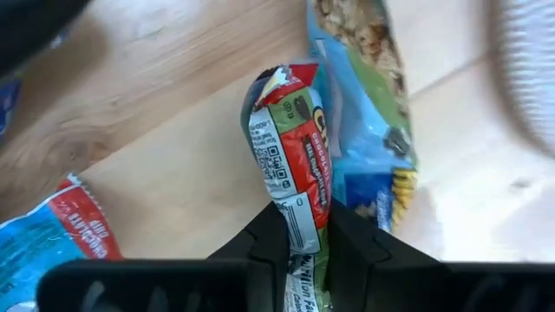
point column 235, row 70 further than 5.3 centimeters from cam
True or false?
True.

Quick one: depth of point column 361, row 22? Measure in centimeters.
9.6

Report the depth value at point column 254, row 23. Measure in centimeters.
10.5

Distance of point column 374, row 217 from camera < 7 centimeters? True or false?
False.

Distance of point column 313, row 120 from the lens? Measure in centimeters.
7.8

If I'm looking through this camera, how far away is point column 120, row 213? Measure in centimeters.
11.5

